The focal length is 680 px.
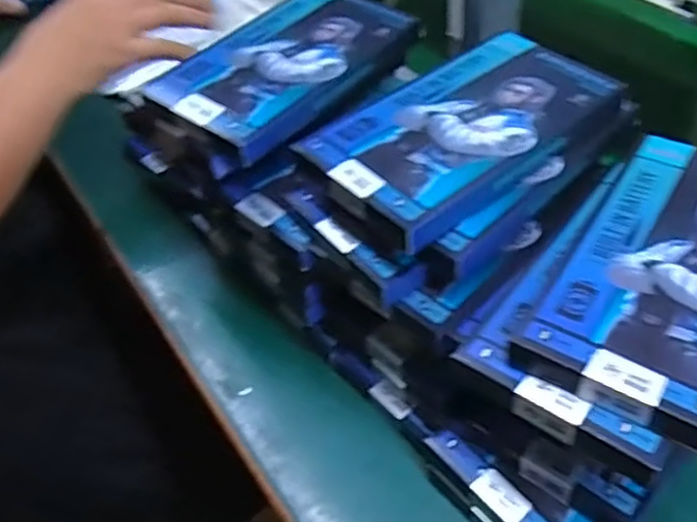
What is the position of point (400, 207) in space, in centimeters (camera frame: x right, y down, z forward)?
(2.6, -2.5, 32.0)

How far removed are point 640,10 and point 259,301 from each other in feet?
1.812

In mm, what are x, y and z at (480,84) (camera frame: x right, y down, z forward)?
(78, -102, 382)

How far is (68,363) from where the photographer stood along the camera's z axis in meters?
0.841

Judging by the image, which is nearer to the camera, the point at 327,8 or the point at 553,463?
the point at 553,463

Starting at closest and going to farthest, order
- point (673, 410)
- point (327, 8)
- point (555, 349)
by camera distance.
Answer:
1. point (673, 410)
2. point (555, 349)
3. point (327, 8)

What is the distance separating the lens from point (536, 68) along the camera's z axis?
0.382m

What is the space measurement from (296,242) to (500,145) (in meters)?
0.128

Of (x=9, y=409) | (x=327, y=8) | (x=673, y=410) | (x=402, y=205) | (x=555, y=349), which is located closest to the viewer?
(x=673, y=410)

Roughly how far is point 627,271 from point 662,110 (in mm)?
534

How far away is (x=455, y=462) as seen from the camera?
36.1 centimetres

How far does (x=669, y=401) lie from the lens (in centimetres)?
25.2

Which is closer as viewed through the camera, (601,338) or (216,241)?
(601,338)

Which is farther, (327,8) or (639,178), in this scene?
(327,8)

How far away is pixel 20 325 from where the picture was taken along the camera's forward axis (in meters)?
0.785

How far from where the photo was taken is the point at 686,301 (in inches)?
11.10

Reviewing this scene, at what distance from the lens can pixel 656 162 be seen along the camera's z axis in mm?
342

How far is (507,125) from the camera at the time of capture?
0.352 metres

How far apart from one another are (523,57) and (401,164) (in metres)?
0.119

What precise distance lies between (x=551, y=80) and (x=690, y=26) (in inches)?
17.90

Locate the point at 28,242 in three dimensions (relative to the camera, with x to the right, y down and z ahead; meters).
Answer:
(-0.333, -0.020, 0.753)

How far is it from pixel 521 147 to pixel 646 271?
0.090m

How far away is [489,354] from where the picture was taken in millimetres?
299
